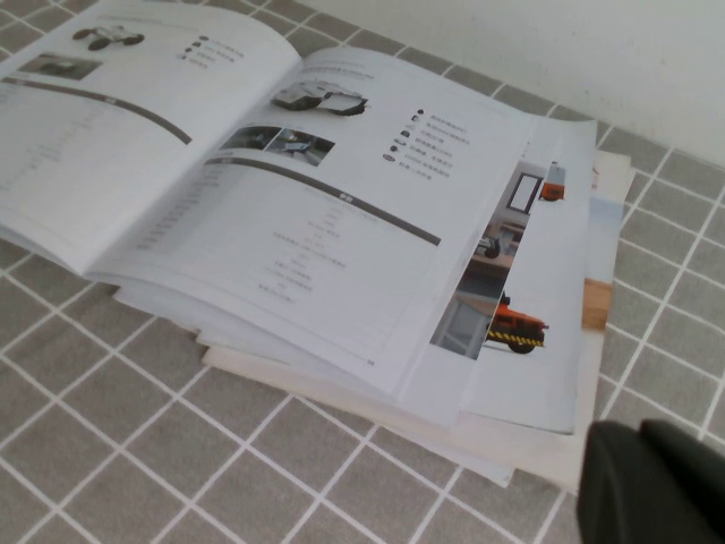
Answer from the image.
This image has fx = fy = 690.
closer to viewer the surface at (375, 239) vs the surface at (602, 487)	the surface at (602, 487)
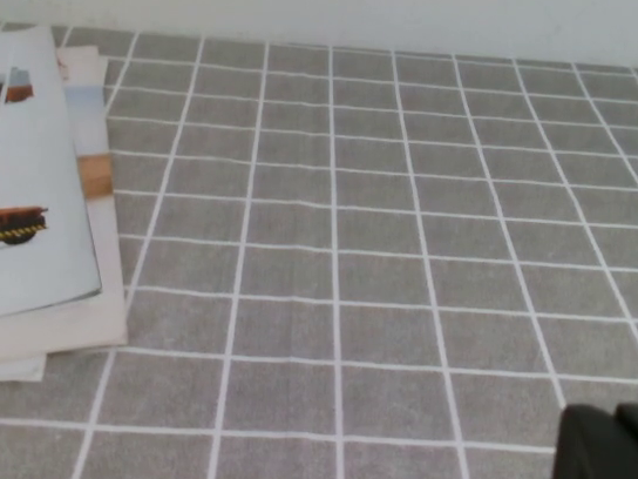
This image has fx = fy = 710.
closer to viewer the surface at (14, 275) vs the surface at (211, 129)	the surface at (14, 275)
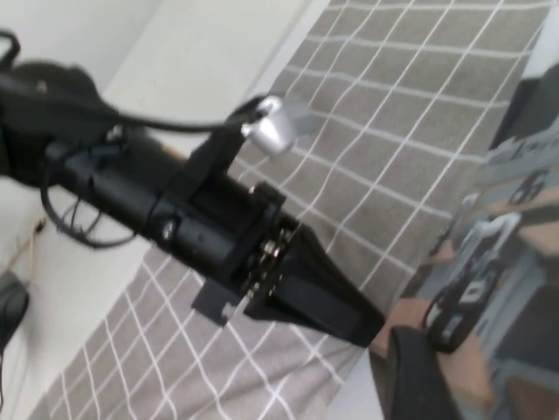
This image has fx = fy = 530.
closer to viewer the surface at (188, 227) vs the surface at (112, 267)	the surface at (188, 227)
